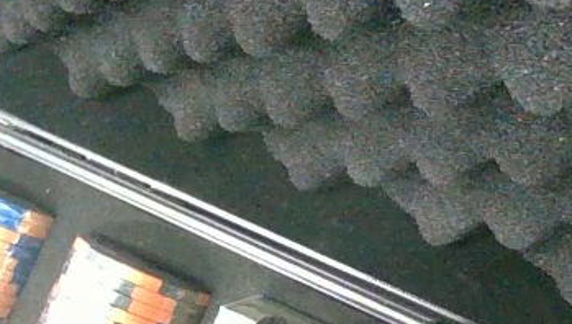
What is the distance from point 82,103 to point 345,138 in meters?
0.08

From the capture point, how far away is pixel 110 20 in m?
0.17

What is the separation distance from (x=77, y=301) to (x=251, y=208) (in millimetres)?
47

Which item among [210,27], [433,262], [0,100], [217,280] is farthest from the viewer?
[0,100]

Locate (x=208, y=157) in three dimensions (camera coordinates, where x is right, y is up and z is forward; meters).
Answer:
(-0.018, 0.001, 0.180)

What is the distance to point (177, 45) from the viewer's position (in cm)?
15.1

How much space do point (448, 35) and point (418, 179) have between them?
53 mm

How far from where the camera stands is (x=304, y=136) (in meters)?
0.16

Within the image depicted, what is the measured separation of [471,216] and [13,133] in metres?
0.13

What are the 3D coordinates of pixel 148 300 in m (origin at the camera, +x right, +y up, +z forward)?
(-0.032, -0.033, 0.172)

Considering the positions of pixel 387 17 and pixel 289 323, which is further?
pixel 289 323

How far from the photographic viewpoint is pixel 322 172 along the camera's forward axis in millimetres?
162

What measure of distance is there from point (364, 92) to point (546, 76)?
0.125ft

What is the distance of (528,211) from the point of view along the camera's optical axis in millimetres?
131

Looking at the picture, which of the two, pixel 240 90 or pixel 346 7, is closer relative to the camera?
pixel 346 7

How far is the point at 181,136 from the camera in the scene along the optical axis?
17.8cm

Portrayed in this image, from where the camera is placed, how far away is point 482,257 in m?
0.15

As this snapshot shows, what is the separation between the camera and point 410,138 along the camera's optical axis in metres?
0.14

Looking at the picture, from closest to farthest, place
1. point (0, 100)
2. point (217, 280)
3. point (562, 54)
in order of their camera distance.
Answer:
point (562, 54)
point (217, 280)
point (0, 100)

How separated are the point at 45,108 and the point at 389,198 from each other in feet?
0.32

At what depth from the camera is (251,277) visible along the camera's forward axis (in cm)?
17.9

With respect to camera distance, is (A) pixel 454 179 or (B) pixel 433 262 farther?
(B) pixel 433 262

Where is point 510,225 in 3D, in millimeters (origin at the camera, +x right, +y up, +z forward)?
(44, -12, 134)
